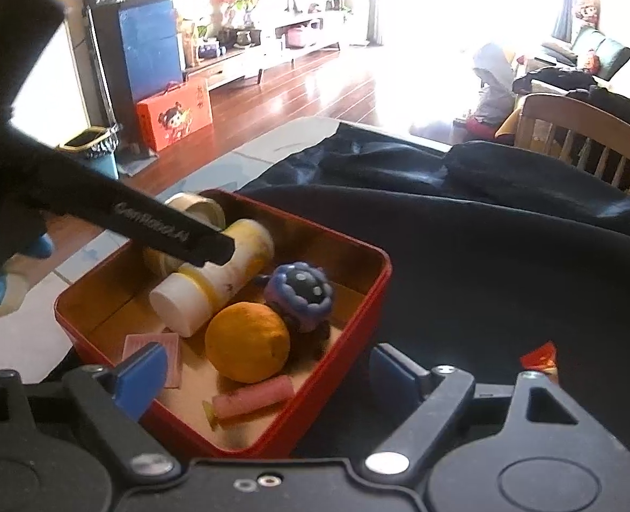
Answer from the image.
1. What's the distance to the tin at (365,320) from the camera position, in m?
0.266 m
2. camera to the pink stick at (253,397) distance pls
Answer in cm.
23.8 cm
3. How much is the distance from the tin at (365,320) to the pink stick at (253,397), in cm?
9.0 cm
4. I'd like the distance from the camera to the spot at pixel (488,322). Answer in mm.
317 mm
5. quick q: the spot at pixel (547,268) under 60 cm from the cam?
Yes
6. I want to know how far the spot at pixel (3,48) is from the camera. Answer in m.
0.092 m
